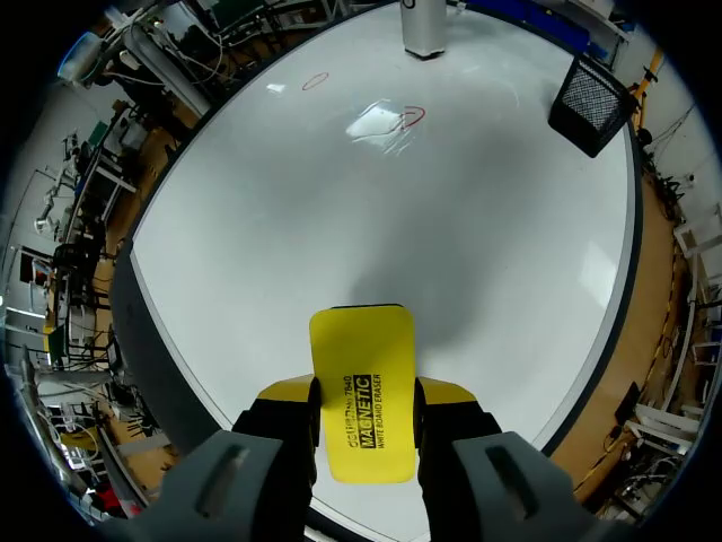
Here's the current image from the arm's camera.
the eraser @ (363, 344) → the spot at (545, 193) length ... 8in.
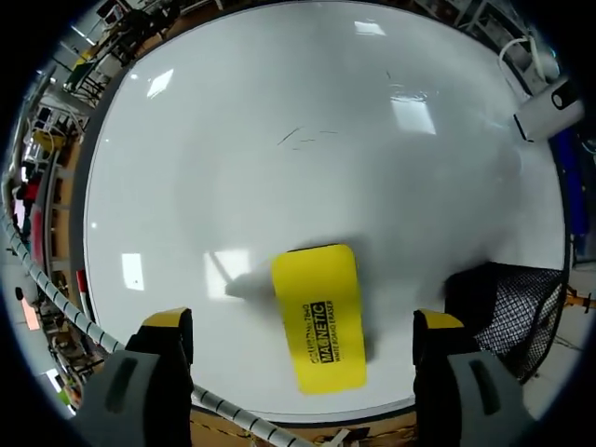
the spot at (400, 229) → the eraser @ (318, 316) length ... 3in.
